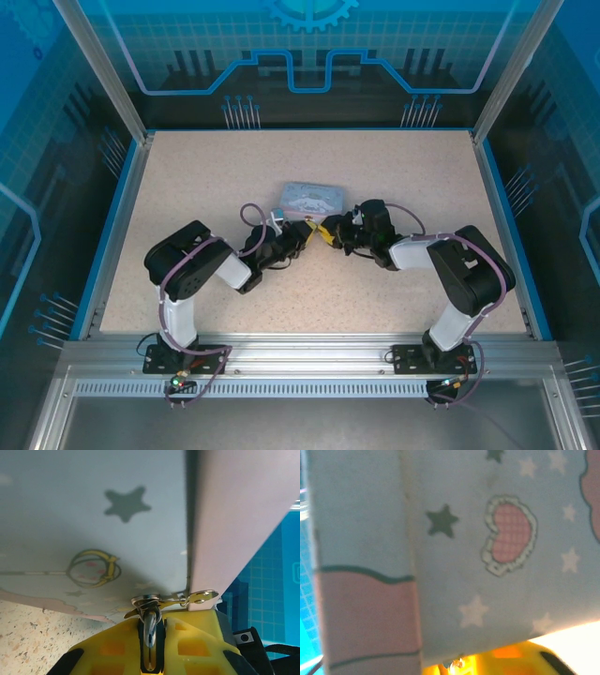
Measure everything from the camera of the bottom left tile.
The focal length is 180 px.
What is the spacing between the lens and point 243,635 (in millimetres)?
154

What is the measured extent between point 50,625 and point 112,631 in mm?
76

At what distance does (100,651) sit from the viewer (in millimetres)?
66

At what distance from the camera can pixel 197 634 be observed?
0.072 m

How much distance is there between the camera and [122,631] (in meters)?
0.076

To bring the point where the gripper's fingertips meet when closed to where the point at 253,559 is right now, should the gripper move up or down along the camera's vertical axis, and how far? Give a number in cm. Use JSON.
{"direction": "up", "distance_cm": 4.5}

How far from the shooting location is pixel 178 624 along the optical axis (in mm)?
82

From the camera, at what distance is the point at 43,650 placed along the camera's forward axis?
12.2 centimetres

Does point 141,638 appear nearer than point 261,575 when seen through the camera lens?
Yes

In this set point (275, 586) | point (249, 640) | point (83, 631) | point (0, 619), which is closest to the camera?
point (0, 619)

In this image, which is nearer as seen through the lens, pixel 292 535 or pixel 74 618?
pixel 74 618

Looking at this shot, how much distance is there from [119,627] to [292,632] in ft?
2.360

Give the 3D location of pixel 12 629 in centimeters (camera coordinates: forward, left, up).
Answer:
(9.9, 7.5, -3.7)

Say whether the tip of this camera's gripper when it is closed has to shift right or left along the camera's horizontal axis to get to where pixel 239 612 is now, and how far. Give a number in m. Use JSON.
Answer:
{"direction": "right", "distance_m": 0.312}

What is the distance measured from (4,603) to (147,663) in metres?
0.081

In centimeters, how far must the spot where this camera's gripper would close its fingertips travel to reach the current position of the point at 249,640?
10.3

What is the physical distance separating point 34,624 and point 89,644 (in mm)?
70

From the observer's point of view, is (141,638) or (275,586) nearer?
(141,638)

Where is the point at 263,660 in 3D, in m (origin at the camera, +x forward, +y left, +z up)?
(0.131, -0.082, -0.071)

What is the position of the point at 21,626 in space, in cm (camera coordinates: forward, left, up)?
(10.5, 7.4, -3.7)

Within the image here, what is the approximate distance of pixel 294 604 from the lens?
60.2 cm

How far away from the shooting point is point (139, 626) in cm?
8.0

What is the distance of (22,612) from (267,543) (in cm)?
76.9

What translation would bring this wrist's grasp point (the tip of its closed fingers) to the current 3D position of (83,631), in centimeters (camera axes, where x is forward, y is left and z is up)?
(7.6, 6.3, -3.1)

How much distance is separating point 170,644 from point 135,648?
12mm

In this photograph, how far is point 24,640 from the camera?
107mm

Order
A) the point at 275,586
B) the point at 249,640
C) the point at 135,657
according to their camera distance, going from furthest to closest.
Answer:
the point at 275,586
the point at 249,640
the point at 135,657
